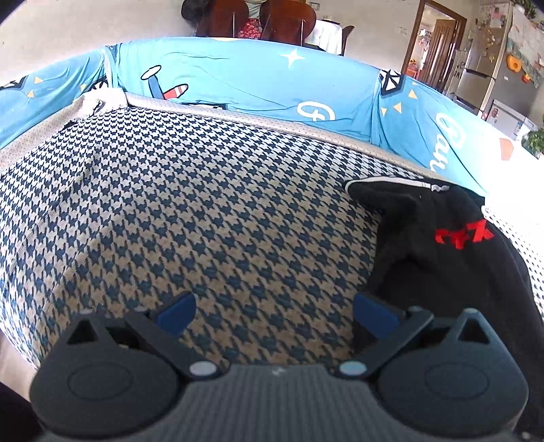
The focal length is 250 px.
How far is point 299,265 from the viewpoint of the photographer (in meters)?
0.260

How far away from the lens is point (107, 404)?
3.9 centimetres

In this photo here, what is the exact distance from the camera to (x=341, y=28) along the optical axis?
1404 millimetres

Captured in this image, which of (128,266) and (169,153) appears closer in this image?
(128,266)

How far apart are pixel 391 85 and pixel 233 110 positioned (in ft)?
1.094

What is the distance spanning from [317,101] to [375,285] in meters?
0.392

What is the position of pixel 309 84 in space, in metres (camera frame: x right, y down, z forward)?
(0.065, -0.304, 0.445)

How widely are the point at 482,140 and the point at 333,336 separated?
0.544 metres

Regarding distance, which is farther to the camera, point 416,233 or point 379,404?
point 416,233

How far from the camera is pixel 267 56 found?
0.434 meters

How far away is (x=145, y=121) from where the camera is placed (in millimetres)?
431

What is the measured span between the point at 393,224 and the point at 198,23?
181.7cm

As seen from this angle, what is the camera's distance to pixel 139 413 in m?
0.039

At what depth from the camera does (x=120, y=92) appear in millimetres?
475

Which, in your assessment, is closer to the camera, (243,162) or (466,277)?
(466,277)

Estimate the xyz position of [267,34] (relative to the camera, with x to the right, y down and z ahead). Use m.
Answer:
(-0.067, -1.301, 1.272)

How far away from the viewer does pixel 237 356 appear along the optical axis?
184 millimetres

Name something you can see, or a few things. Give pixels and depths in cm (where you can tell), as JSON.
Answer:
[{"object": "houndstooth mattress", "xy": [169, 203], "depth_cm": 29.2}, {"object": "blue cartoon-print padded wall", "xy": [255, 85], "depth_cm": 46.6}, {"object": "black garment", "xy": [458, 272], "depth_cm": 25.0}, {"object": "fridge", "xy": [476, 78]}]
